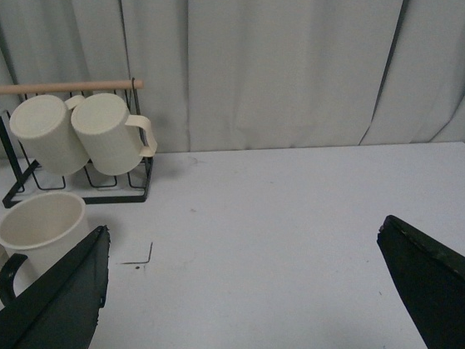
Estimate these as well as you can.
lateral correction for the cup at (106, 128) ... Left
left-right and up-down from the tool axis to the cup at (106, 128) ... Left 13.4 cm, down 11.5 cm
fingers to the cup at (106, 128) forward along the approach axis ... 30.6 cm
